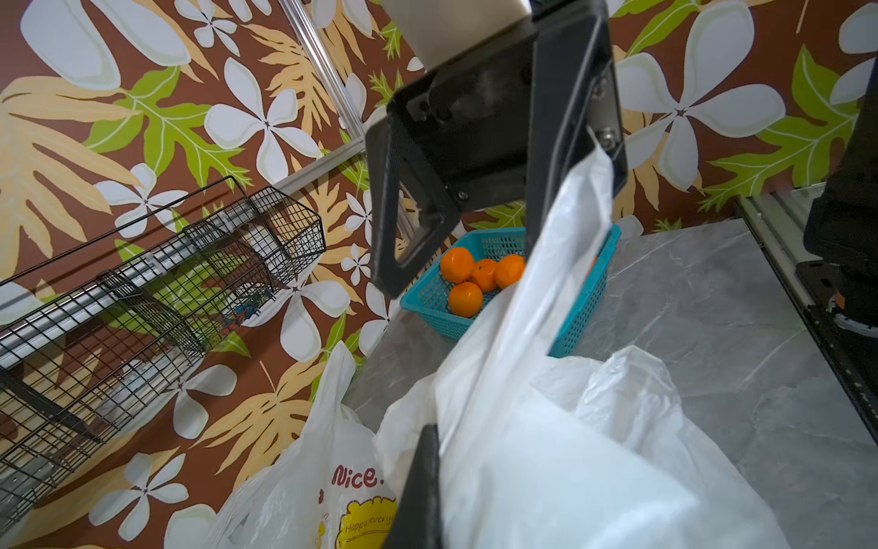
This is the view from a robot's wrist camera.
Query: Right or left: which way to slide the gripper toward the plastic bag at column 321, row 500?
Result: Left, I think.
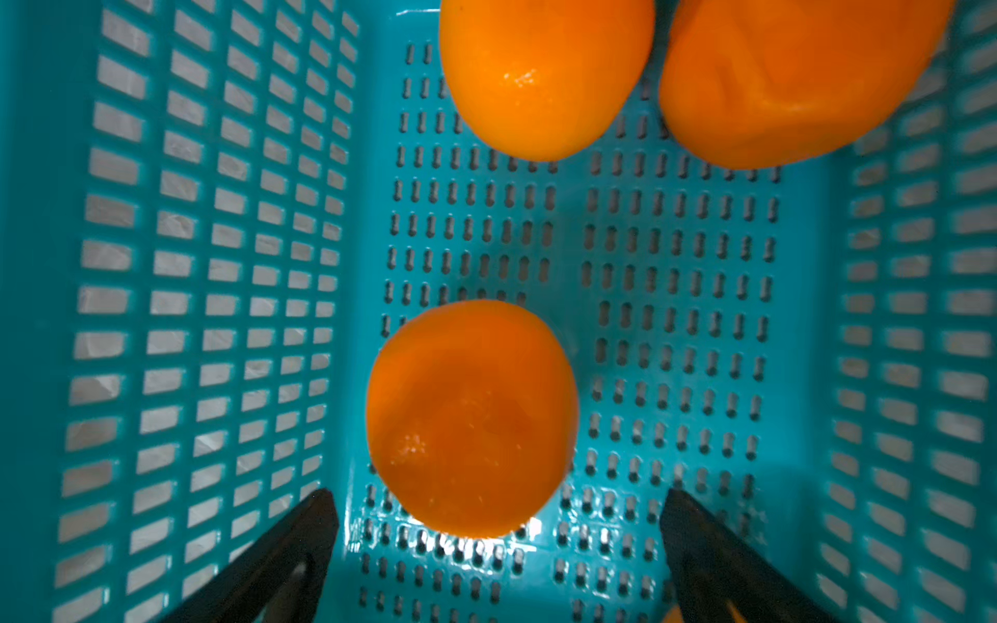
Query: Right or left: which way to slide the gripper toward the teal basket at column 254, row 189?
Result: Left, I think.
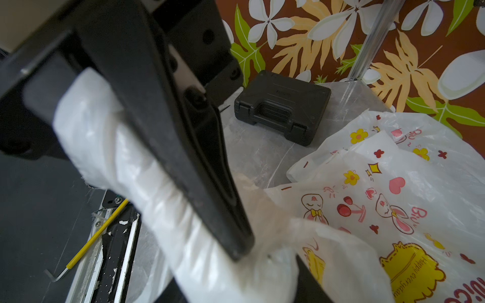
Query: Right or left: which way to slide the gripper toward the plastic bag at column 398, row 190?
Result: Right, I think.
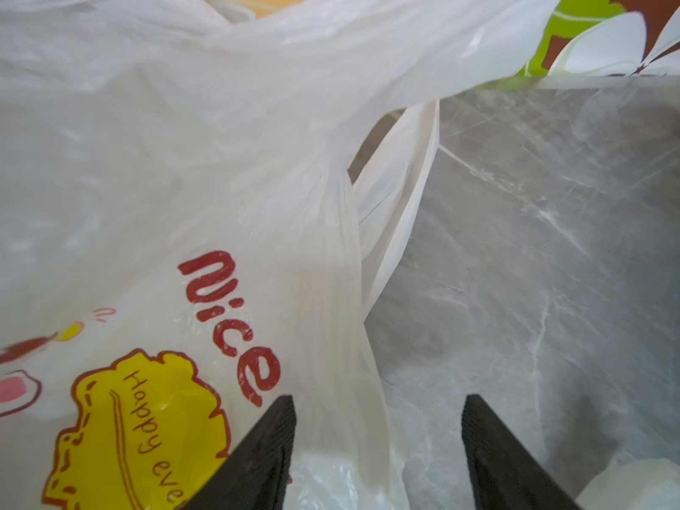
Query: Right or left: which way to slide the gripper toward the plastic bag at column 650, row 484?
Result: Right, I think.
